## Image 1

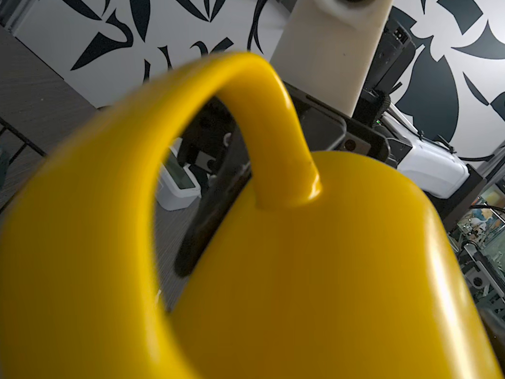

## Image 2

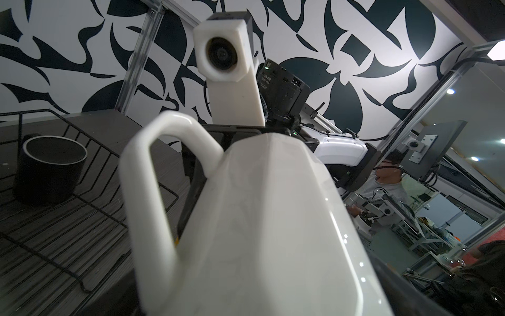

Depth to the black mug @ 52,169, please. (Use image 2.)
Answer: ~11.9 inches.
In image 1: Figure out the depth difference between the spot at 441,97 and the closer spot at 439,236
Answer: ~23.4 inches.
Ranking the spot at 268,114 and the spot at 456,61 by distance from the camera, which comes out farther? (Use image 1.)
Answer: The spot at 456,61.
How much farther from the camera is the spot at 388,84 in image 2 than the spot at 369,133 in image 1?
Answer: 20.7 inches.
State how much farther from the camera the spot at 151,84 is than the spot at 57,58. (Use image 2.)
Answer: ~10.6 inches.
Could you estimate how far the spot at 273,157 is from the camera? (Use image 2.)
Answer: ~3.3 inches.
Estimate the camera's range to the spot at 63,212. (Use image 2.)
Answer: ~14.1 inches.
